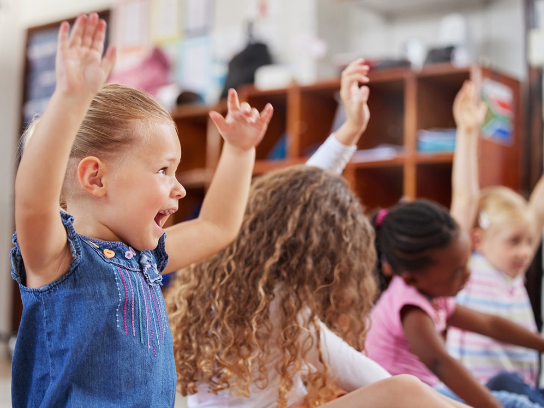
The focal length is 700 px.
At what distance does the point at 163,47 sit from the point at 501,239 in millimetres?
2806

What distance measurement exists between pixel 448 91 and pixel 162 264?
2.45 m

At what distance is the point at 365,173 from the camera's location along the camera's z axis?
10.7 feet

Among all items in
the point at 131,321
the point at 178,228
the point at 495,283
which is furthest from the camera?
the point at 495,283

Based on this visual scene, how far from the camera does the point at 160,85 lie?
4.40 m

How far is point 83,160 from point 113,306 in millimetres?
191

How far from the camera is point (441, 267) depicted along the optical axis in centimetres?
161

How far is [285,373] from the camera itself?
125cm

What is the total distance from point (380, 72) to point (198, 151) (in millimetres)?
1330

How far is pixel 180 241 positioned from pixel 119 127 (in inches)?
11.4

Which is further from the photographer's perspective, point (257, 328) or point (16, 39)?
point (16, 39)

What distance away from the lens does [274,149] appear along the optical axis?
355 cm

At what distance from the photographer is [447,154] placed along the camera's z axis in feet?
9.62

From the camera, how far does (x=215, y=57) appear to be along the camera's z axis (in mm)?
4201

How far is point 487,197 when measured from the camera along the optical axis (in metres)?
2.43

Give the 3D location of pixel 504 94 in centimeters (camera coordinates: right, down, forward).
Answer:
(101, -48, 304)

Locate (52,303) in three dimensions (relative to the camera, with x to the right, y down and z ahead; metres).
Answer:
(-0.27, 0.12, 0.86)

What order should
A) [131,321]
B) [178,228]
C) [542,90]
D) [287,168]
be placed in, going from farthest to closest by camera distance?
[542,90] > [287,168] > [178,228] > [131,321]

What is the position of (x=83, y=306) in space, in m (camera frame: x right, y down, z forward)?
(-0.24, 0.13, 0.87)

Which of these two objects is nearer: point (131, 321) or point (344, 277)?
point (131, 321)

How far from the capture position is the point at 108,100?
94 cm

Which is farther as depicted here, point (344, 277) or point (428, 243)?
point (428, 243)

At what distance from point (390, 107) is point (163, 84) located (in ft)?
5.30
